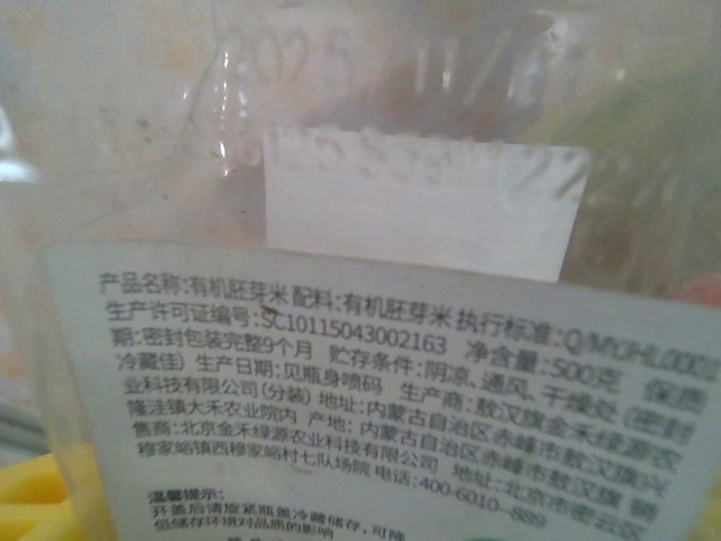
Operator: How far from the camera would you say the point at (39, 479) is?
Options: 68 millimetres | 103 millimetres
Robot: 68 millimetres
Operator: Judging from the image, how far is the point at (59, 479) from the point at (32, 417)?
Options: 611 millimetres | 388 millimetres
Robot: 611 millimetres
Operator: depth check: the point at (59, 479) beyond the point at (32, 417)?
Options: Yes | No
Robot: No
